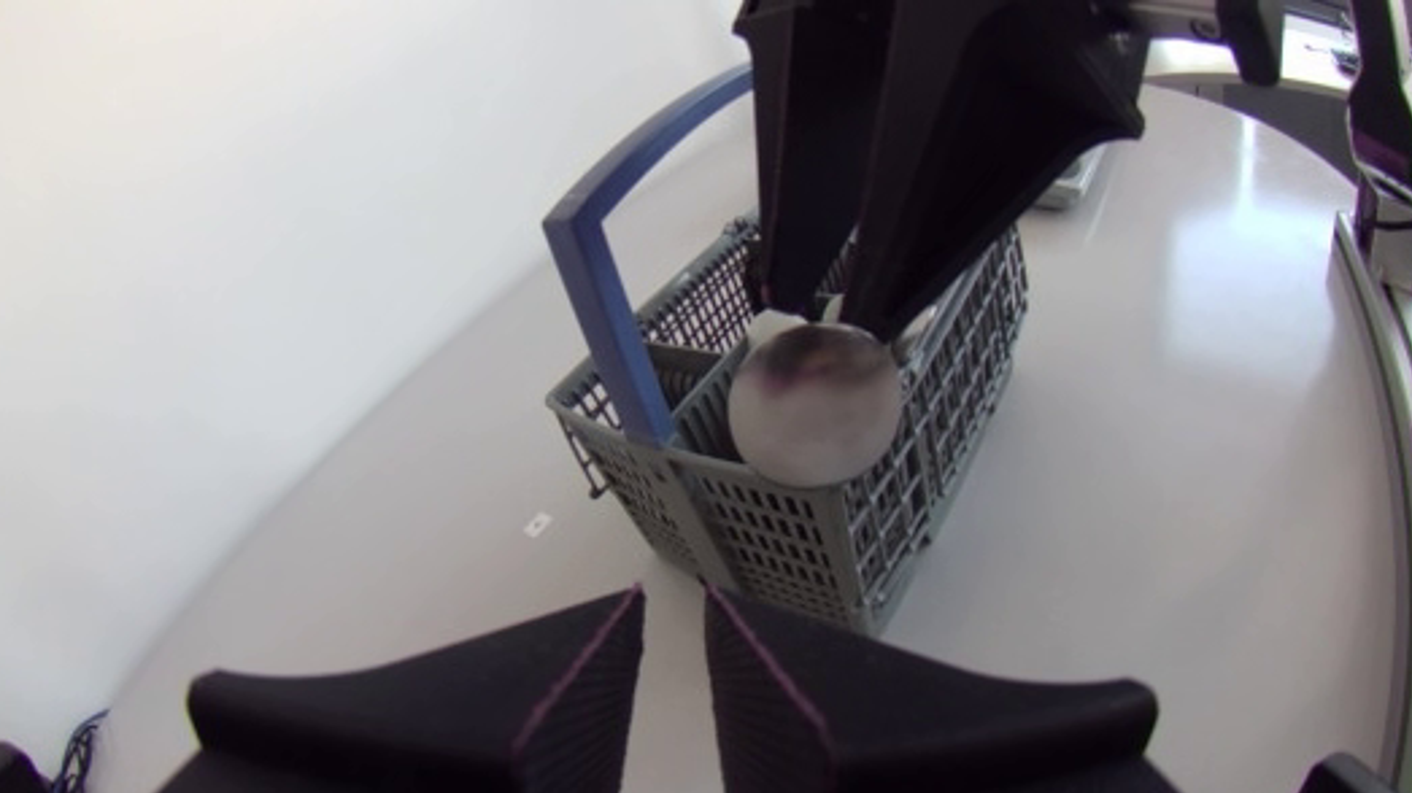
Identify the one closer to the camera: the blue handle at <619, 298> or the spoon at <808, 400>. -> The spoon.
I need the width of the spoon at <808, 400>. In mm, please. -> Approximately 40 mm.
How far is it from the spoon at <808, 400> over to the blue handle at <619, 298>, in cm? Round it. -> Approximately 8 cm.
